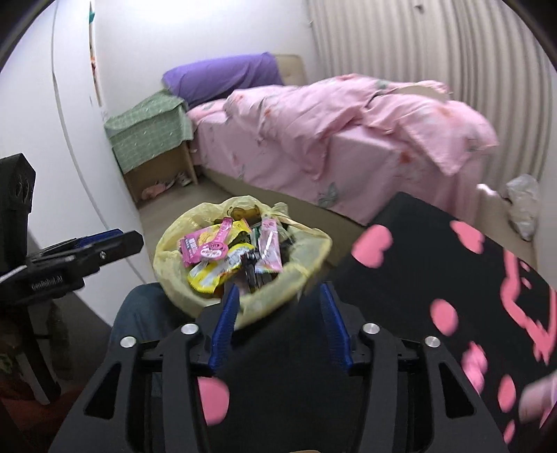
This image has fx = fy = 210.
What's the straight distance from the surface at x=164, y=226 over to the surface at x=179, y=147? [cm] 74.6 centimeters
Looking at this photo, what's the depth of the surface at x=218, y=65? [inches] 57.5 inches
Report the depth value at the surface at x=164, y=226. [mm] 1324 millimeters
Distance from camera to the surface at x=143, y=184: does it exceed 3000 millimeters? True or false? False
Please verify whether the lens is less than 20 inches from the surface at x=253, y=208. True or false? True
